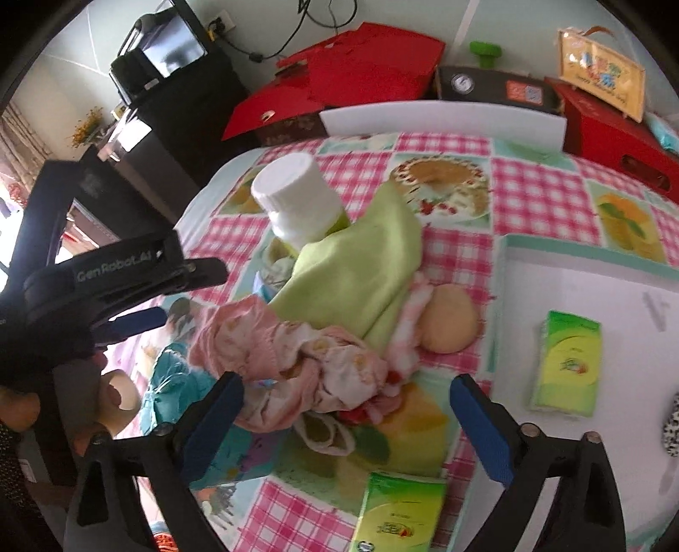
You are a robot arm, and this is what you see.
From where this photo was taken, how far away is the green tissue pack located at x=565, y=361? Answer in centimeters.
11 cm

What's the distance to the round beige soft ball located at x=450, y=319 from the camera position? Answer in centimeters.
16 cm

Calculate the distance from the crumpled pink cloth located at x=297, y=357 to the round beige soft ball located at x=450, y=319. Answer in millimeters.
101 mm

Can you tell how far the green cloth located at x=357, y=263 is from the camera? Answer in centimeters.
16 cm

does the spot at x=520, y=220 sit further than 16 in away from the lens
no

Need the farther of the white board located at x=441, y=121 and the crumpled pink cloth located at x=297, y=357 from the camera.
the white board

